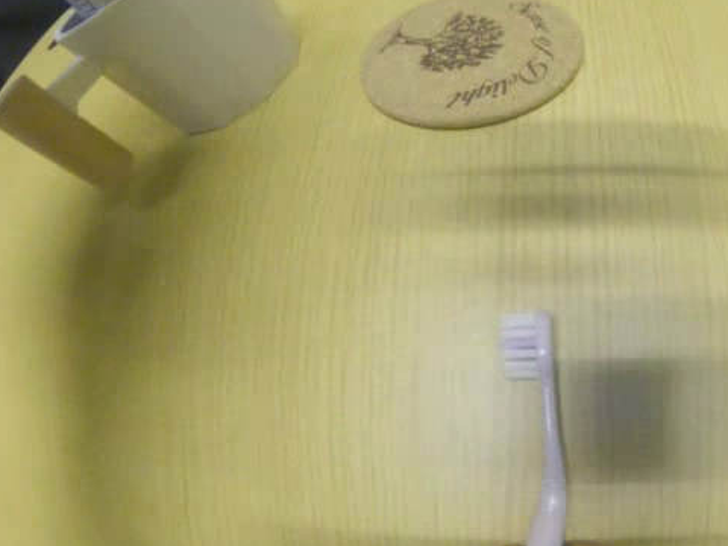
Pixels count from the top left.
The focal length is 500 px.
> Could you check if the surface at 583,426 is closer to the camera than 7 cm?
No
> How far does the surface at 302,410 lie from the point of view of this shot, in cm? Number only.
15.4
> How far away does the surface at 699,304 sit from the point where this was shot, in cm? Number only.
11.7
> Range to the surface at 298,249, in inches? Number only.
6.8
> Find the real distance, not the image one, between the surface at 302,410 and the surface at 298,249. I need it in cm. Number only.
6.2
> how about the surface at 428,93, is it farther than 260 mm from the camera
No
